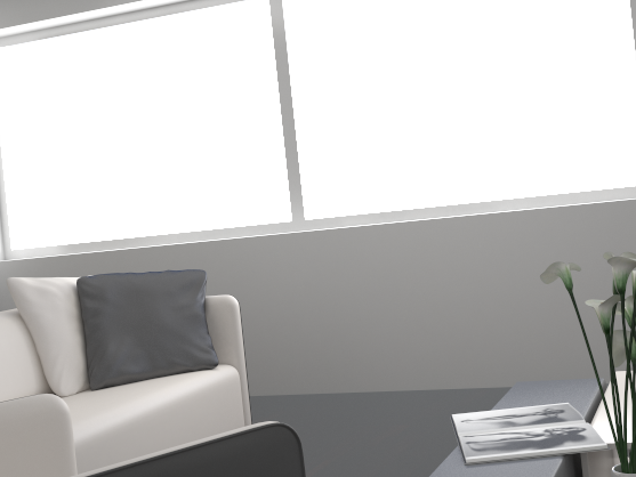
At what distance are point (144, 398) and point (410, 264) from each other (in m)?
1.96

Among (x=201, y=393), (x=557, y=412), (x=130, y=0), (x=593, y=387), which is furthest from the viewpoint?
(x=130, y=0)

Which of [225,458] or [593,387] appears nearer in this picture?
[225,458]

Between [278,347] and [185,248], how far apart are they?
2.55 feet

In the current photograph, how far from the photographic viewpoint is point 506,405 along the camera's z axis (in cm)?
308

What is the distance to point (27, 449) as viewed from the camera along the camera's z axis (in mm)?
2010

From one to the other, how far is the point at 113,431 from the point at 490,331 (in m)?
2.27

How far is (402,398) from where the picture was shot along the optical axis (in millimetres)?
5014

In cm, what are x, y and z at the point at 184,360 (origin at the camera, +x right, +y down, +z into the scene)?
(-53, 48, 408)

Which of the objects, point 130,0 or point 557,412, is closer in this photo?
point 557,412

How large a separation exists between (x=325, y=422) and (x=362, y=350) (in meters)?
0.72

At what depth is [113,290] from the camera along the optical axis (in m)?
4.16

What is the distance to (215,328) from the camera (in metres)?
4.26

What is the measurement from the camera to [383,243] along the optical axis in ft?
17.1

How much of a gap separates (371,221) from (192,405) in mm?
1934

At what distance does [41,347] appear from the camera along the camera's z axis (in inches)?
155

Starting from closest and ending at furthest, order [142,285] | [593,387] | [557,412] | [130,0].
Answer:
[557,412]
[593,387]
[142,285]
[130,0]

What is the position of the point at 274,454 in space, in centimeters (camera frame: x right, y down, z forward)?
(-6, 32, 152)

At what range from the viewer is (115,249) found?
241 inches

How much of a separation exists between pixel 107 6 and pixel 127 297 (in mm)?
2311

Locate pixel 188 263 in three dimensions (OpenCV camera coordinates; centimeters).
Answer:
(-72, 13, 569)

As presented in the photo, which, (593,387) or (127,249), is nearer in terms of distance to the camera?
(593,387)

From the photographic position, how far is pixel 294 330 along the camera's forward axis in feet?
17.9
